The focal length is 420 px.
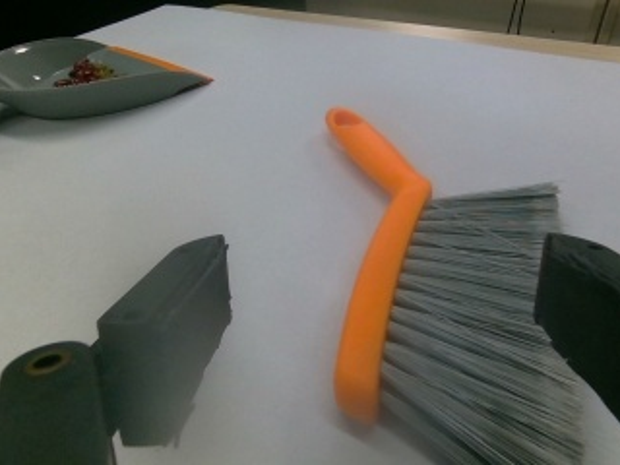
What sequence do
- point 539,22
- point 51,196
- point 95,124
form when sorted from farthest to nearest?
point 539,22 > point 95,124 > point 51,196

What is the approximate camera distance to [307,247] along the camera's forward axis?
0.20 m

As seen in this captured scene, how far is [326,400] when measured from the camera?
5.64 inches

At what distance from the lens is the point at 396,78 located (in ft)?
1.10

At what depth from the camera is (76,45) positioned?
44.5 cm

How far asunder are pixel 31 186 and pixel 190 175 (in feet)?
0.34

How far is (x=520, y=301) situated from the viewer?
155 millimetres

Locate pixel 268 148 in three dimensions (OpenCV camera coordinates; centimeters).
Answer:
(-2.6, -5.5, 27.7)

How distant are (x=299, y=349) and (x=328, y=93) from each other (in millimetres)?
230

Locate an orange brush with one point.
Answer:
[374, 262]

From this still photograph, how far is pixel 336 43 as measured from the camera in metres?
0.42

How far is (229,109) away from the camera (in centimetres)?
32.8

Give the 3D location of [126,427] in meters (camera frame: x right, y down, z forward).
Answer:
(-0.027, 0.029, 0.066)

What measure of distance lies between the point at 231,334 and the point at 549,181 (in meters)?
0.18

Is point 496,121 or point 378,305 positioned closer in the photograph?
point 378,305

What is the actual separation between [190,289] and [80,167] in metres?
0.25

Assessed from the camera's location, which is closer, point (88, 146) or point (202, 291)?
point (202, 291)

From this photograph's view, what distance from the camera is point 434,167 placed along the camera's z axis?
9.33 inches
